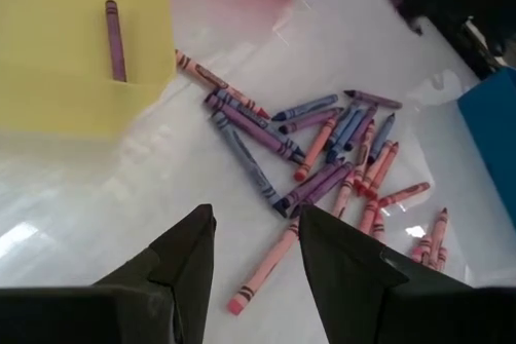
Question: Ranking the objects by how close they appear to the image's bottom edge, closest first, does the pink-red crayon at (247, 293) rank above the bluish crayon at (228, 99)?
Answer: yes

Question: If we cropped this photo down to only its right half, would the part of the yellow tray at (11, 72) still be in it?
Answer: no

